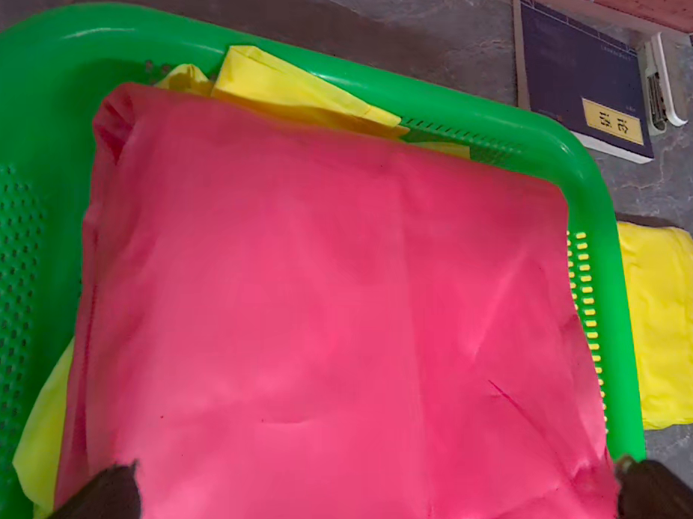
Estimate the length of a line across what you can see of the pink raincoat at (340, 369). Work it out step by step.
True span ~ 26.9 cm
Endpoints: (69, 369), (595, 369)
Span in the image = 595 - 69 = 526 px
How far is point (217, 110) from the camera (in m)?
0.218
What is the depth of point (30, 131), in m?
0.213
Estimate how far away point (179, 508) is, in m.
0.169
